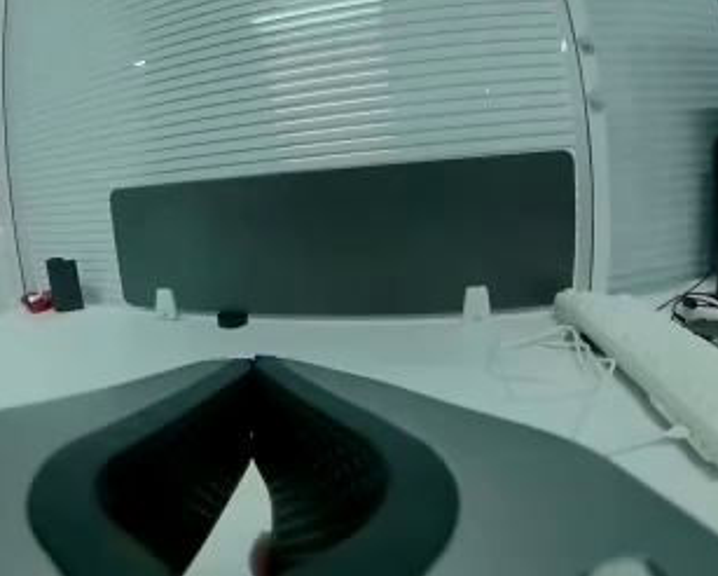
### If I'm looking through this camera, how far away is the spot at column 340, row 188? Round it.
20 in

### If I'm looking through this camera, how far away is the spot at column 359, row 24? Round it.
18 in

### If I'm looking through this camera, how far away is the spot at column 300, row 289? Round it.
23 in

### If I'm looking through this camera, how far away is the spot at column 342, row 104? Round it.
20 in

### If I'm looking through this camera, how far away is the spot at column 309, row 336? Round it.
22 in

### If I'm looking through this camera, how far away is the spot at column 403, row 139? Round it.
21 in

